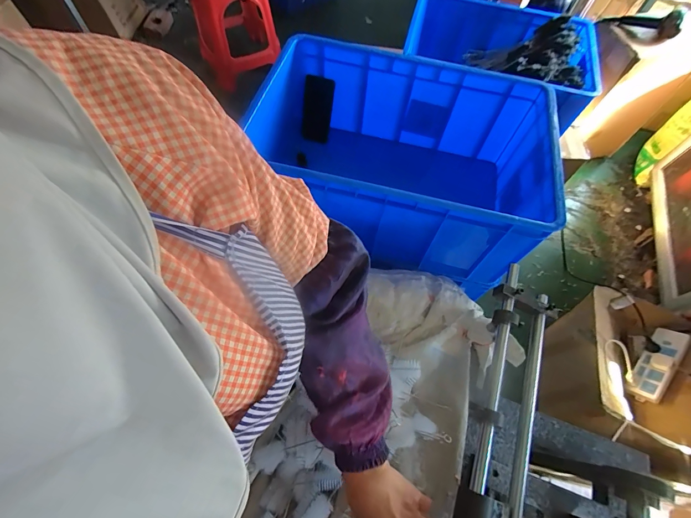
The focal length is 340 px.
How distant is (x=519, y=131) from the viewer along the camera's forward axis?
849 millimetres

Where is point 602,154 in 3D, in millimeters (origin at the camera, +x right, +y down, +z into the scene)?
(1297, -530, 1694)

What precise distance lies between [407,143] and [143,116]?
0.89 metres

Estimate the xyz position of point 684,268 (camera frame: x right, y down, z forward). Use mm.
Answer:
(1153, 31, 1141)

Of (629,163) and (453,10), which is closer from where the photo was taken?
(453,10)

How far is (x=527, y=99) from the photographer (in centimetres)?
78.2

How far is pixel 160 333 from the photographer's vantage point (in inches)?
5.73

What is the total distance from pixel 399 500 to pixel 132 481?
30.8 centimetres

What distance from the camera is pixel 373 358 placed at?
364 millimetres

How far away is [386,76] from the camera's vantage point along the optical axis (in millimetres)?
827

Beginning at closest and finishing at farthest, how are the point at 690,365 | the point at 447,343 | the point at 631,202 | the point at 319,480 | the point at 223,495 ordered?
the point at 223,495, the point at 319,480, the point at 447,343, the point at 690,365, the point at 631,202

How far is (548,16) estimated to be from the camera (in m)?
1.21

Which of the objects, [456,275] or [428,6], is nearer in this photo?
[456,275]

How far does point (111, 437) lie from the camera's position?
0.15 metres

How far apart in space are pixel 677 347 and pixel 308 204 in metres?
1.25

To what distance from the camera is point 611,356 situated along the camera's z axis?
980 millimetres

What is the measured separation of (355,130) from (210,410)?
938 millimetres

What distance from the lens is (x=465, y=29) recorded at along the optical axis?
1.31 metres

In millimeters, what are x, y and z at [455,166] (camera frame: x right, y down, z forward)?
(325, -272, 990)

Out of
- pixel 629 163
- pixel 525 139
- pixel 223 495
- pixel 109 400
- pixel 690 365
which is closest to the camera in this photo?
pixel 109 400

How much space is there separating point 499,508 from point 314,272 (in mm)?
330

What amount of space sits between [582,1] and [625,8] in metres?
0.28

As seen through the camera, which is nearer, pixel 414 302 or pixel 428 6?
pixel 414 302
